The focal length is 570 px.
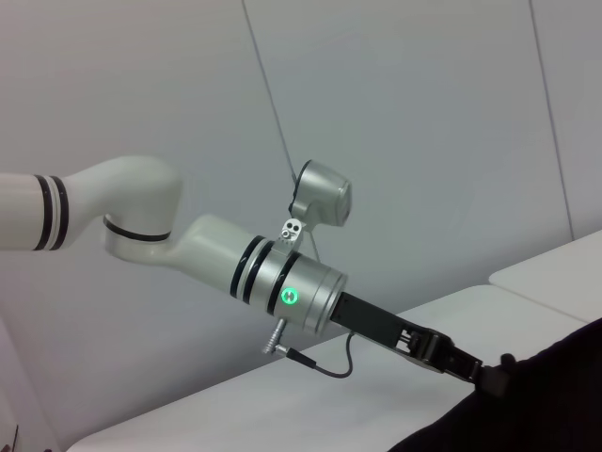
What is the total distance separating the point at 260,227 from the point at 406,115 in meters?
0.26

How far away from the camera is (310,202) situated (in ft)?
1.69

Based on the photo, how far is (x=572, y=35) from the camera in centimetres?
83.3

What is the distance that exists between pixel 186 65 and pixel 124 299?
1.027 ft

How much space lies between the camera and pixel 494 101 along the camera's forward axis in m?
0.83

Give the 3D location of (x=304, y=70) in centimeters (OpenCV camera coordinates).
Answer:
(-0.3, -20.9, 75.9)

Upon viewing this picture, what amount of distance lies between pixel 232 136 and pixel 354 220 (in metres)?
0.21

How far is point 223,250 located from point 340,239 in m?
0.35

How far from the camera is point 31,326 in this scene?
73.0 cm

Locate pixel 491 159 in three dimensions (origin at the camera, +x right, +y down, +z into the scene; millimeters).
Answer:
(274, -100, 848)

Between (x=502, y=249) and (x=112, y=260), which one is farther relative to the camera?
(x=502, y=249)

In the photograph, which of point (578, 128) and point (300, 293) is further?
point (578, 128)

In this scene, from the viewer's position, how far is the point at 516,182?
865 mm

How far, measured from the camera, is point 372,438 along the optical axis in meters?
0.53

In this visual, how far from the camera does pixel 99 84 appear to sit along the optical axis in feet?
2.31

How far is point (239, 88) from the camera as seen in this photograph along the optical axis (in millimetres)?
744

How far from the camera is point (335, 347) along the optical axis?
75.0cm

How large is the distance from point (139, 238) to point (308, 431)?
10.19 inches

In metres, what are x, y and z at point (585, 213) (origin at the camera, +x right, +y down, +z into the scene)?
(0.437, -0.022, 0.901)

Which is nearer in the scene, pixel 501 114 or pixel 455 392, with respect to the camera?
pixel 455 392

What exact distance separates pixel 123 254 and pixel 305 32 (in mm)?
408

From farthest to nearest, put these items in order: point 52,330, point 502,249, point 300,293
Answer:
point 502,249
point 52,330
point 300,293

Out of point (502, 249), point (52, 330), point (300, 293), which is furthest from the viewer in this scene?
point (502, 249)
